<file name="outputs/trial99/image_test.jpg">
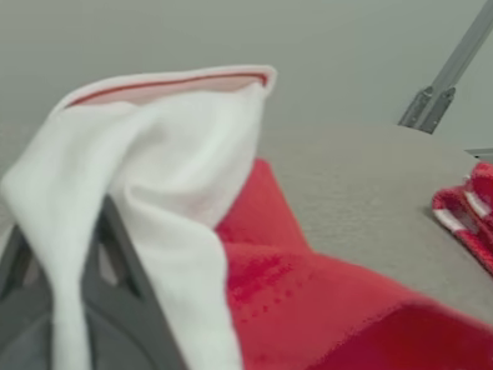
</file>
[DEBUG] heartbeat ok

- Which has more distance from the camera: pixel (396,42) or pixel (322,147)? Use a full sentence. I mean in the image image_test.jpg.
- Of pixel (322,147) and pixel (396,42), the camera is farther from pixel (396,42).
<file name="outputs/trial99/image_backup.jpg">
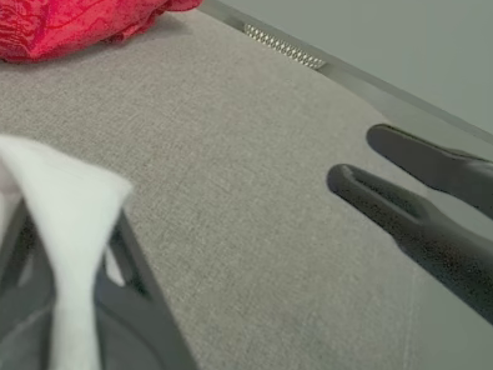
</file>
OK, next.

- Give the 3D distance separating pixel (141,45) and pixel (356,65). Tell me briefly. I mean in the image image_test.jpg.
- Straight-line distance, pixel (141,45) to pixel (356,65): 16.8 inches.
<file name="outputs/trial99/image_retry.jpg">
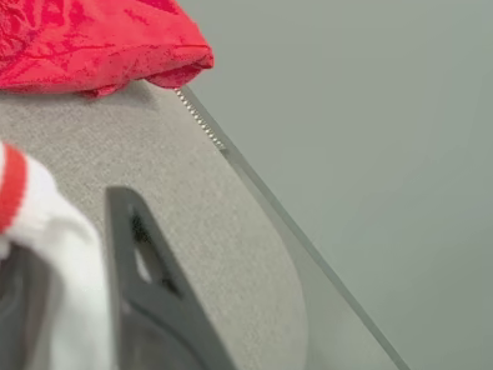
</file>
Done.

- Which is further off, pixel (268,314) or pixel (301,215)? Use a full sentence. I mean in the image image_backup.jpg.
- Between pixel (268,314) and pixel (301,215), the greater distance from the camera belongs to pixel (301,215).
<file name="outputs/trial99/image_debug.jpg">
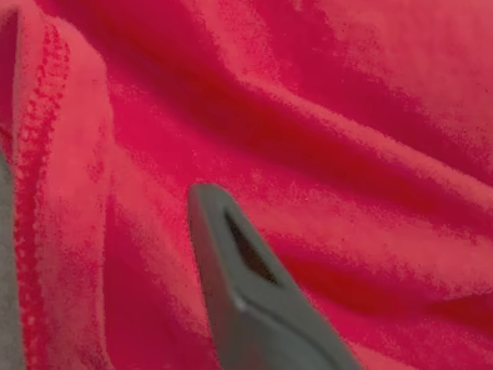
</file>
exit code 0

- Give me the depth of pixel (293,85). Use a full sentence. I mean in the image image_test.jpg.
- The estimated depth of pixel (293,85) from the camera is 38.9 inches.
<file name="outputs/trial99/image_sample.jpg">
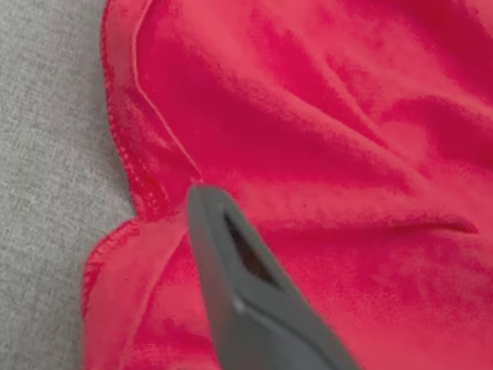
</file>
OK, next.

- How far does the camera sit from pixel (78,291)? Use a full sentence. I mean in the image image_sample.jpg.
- Pixel (78,291) lies at roughly 6.1 inches from the camera.
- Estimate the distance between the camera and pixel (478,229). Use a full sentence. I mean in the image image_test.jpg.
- Pixel (478,229) is at a depth of 18.2 inches.
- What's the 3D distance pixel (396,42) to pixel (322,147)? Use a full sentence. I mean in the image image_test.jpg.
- The distance from pixel (396,42) to pixel (322,147) is 24.6 inches.
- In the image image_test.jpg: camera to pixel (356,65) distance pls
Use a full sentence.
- The camera sees pixel (356,65) at a depth of 41.5 inches.
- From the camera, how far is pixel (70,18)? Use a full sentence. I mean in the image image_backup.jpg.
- The estimated depth of pixel (70,18) from the camera is 14.4 inches.
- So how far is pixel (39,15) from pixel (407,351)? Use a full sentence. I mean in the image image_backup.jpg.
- The real-world distance between pixel (39,15) and pixel (407,351) is approximately 10.0 inches.
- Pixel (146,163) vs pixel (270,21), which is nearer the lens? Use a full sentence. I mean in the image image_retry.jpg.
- Comparing how far pixel (146,163) and pixel (270,21) are from the camera, the nearer is pixel (146,163).
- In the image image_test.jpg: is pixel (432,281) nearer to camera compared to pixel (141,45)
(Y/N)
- Y
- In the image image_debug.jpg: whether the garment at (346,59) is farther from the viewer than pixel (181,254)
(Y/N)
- Y
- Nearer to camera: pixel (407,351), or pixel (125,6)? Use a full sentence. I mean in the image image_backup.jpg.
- From the camera's viewpoint, the closer of pixel (407,351) and pixel (125,6) is pixel (407,351).
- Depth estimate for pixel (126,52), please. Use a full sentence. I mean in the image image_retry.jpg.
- The camera is separated from pixel (126,52) by 12.9 inches.
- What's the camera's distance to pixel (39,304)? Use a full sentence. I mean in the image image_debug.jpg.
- From the look of it, pixel (39,304) is 4.7 inches from the camera.
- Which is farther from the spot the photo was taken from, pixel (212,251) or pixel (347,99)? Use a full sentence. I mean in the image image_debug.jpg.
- Of pixel (212,251) and pixel (347,99), the one with the larger depth is pixel (347,99).
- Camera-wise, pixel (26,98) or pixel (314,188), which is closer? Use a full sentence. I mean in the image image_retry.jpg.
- Comparing pixel (26,98) and pixel (314,188), the smaller distance from the camera belongs to pixel (26,98).
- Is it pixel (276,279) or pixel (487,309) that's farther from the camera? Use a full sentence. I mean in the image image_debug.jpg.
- Between pixel (276,279) and pixel (487,309), the object deeper in the scene is pixel (487,309).
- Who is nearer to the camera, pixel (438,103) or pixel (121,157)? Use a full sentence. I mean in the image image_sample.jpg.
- Comparing how far pixel (438,103) and pixel (121,157) are from the camera, the nearer is pixel (121,157).
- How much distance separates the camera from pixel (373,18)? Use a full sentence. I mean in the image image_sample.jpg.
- Pixel (373,18) is at a depth of 9.4 inches.
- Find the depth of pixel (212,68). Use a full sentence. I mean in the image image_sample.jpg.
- Pixel (212,68) lies at roughly 6.7 inches from the camera.
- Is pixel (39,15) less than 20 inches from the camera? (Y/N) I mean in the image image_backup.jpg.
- Y
